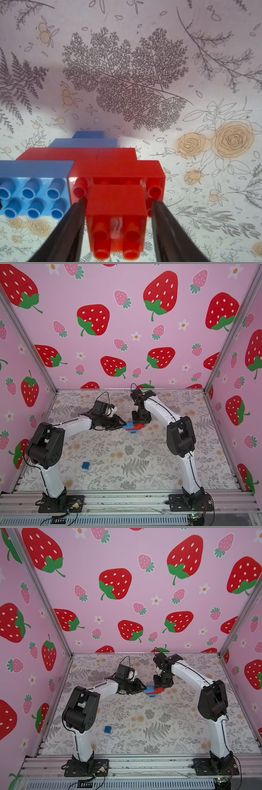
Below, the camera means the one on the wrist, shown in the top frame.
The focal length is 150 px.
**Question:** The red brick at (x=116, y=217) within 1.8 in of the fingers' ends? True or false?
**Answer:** True

